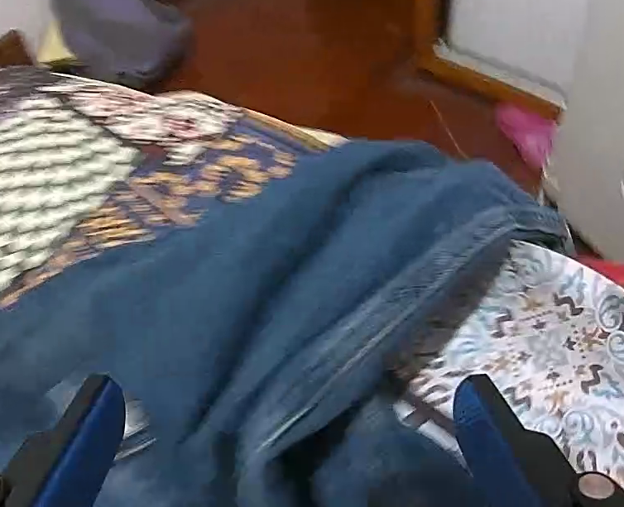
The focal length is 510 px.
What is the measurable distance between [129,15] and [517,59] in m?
1.057

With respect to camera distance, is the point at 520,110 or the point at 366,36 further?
the point at 366,36

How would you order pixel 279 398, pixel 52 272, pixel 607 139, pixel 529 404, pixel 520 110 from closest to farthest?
pixel 279 398 → pixel 529 404 → pixel 52 272 → pixel 607 139 → pixel 520 110

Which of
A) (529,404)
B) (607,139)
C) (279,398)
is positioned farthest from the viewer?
(607,139)

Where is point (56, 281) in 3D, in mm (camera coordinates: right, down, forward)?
(-142, 16, 259)

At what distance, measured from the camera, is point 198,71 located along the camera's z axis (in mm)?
1407

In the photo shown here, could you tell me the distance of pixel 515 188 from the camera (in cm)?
26.4

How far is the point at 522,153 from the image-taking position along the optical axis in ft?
3.579

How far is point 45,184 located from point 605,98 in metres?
0.784

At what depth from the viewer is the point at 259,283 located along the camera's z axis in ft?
0.705

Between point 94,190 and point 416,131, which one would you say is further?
point 416,131

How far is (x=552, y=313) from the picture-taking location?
22.9 cm

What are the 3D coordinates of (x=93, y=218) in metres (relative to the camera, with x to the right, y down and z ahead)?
(-0.153, -0.024, 0.334)

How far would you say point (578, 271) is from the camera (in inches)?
8.50

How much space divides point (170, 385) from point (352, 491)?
3.45 inches

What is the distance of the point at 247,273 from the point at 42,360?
0.122 meters

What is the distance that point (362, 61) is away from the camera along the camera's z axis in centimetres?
136.2

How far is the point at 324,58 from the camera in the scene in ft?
4.544

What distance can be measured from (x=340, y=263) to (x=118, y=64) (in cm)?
132.5

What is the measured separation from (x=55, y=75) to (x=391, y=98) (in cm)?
92.1

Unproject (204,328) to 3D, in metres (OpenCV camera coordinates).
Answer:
(-0.044, 0.031, 0.204)

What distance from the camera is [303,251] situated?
227 millimetres

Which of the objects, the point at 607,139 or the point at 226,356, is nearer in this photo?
the point at 226,356
